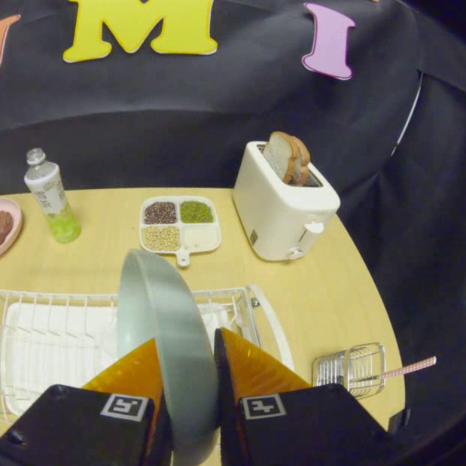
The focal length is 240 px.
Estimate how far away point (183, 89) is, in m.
0.483
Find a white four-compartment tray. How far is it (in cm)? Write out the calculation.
Location: (181, 224)
Edges: (139, 231), (220, 231)
Size in pixels = 220 - 139 = 81 px
Physical size ≈ 16.8 cm
Distance = focal length × physical size / size in pixels = 240 × 16.8 / 81 = 49.8 cm
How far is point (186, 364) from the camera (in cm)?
8.7
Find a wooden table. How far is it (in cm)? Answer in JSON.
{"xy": [72, 266], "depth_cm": 42.2}
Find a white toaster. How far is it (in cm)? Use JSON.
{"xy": [284, 205], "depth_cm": 37.0}
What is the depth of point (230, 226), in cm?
54.2
